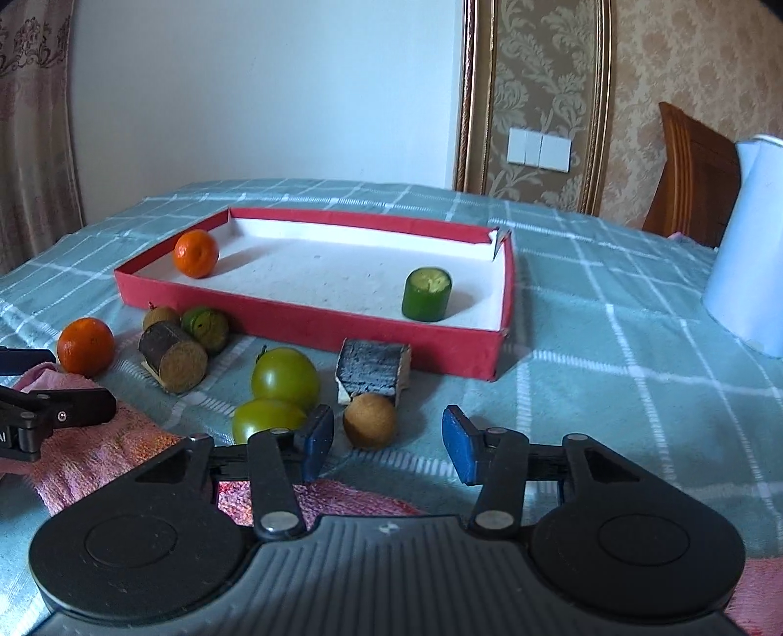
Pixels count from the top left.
If this photo were flipped top to bottom, would the green cut cylinder located at (427,294) appear to the right or left of the bark-covered cylinder located at (172,360)?
right

If this image were displayed mirrored, would the switch plate located at (535,149) show up on the right or left half?
left

Suppose a fan blew on the switch plate located at (535,149) from the side that faces away from the centre of the picture. Which way would it get pushed, left or right?
left

Would a coin placed midway between the bark-covered cylinder located at (172,360) and the small brown round fruit located at (370,420) be on the right of the small brown round fruit located at (370,420) in the photo?
no

